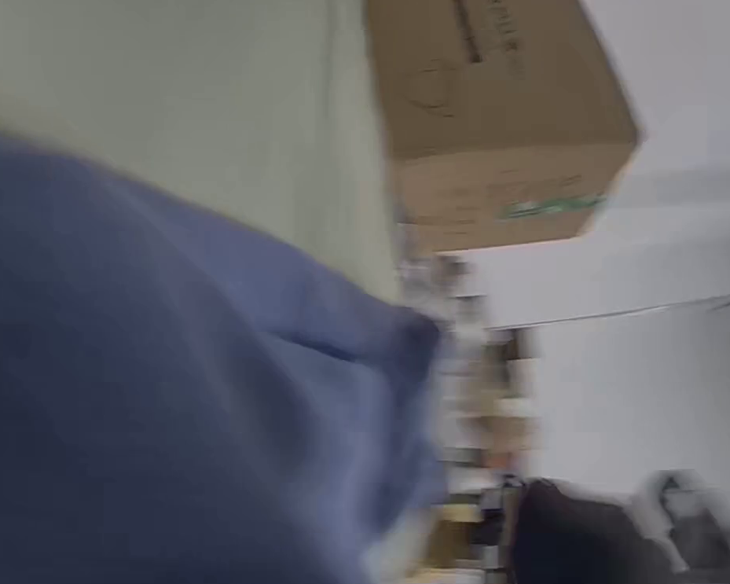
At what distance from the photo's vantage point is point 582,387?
307.5 centimetres

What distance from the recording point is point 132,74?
0.086 m

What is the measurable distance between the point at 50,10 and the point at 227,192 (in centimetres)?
8.1

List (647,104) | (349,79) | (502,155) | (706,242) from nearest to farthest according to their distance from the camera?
(349,79) → (502,155) → (647,104) → (706,242)

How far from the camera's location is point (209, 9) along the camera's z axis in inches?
4.93

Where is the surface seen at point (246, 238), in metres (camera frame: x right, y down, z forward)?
(-0.039, -0.018, 0.143)

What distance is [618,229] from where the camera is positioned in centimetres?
250.1

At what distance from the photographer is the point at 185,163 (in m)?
0.110

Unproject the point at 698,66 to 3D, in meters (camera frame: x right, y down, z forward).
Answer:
(1.268, -0.827, 1.236)

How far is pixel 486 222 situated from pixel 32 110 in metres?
1.051

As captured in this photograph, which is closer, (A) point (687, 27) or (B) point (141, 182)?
(B) point (141, 182)

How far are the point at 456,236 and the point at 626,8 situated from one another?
913 mm

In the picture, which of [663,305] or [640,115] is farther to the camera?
[663,305]

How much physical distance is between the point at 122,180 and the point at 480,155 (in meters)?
0.743

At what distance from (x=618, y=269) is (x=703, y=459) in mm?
1755

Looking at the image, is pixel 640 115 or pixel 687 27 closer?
pixel 687 27

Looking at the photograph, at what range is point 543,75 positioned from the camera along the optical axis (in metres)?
0.750

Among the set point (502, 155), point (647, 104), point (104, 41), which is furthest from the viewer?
point (647, 104)

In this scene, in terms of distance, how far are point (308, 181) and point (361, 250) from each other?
16.5cm

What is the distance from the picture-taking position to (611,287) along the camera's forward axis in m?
2.984

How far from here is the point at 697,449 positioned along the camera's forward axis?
282.5 centimetres

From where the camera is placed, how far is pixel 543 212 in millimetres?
997

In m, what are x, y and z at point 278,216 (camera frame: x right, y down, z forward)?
(-0.036, -0.031, 0.181)
